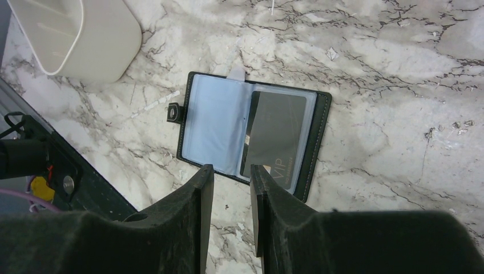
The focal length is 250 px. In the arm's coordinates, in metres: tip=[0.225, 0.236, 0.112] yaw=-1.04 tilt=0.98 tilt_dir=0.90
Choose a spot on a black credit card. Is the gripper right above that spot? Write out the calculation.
Black credit card: pixel (276, 112)
Going straight down, the gripper lands at: (281, 159)
Offset right in the picture ≈ -0.003 m
Offset up in the picture ≈ 0.042 m
Picture right, in the arm's axes = (cos(yaw), sin(yaw)) = (cos(-1.04), sin(-1.04)) = (0.506, -0.862)
Picture up, in the arm's axes = (-sin(yaw), cos(yaw)) = (0.862, 0.506)
Move = offset right × picture right + offset up × picture up = -0.003 × (0.506, -0.862) + 0.042 × (0.862, 0.506) = (0.035, 0.024) m
Target = tip + move = (0.225, 0.236) + (0.035, 0.024) = (0.260, 0.260) m
Length of the move = √(0.035² + 0.024²) = 0.042 m
Lined up (within 0.02 m)? 0.042 ≥ 0.02, so no
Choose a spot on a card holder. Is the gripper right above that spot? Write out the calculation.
Card holder: pixel (253, 123)
Going straight down, the gripper lands at: (281, 159)
Offset right in the picture ≈ -0.026 m
Offset up in the picture ≈ 0.034 m
Picture right, in the arm's axes = (cos(yaw), sin(yaw)) = (cos(-1.04), sin(-1.04)) = (0.506, -0.862)
Picture up, in the arm's axes = (-sin(yaw), cos(yaw)) = (0.862, 0.506)
Move = offset right × picture right + offset up × picture up = -0.026 × (0.506, -0.862) + 0.034 × (0.862, 0.506) = (0.016, 0.040) m
Target = tip + move = (0.225, 0.236) + (0.016, 0.040) = (0.241, 0.276) m
Length of the move = √(0.016² + 0.040²) = 0.043 m
Lined up (within 0.02 m)? 0.043 ≥ 0.02, so no
